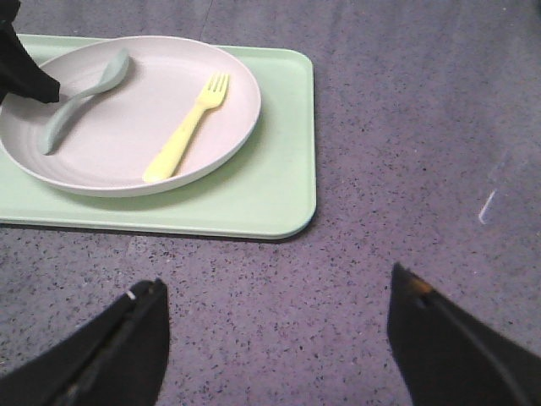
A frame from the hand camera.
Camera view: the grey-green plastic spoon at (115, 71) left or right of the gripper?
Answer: left
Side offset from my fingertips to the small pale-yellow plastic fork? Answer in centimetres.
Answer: left by 9.3
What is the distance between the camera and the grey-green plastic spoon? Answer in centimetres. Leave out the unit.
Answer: 43.5
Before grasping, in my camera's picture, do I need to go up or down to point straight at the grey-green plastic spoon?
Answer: up
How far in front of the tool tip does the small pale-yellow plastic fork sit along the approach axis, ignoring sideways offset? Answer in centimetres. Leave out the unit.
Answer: 23.7
